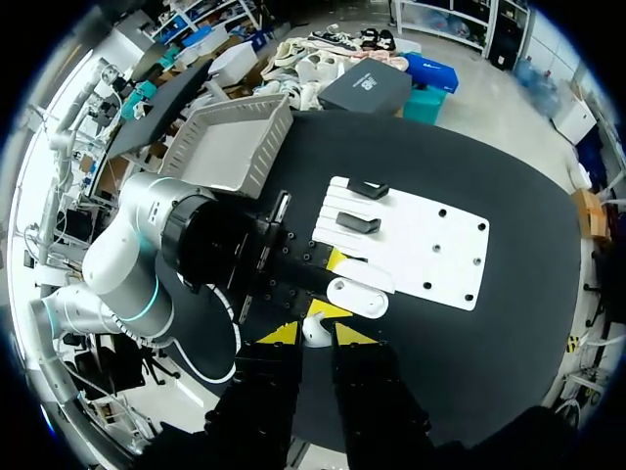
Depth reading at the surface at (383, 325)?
approx. 29.6 centimetres

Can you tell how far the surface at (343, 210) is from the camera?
approx. 33.8 centimetres

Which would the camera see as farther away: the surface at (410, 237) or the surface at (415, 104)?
the surface at (415, 104)

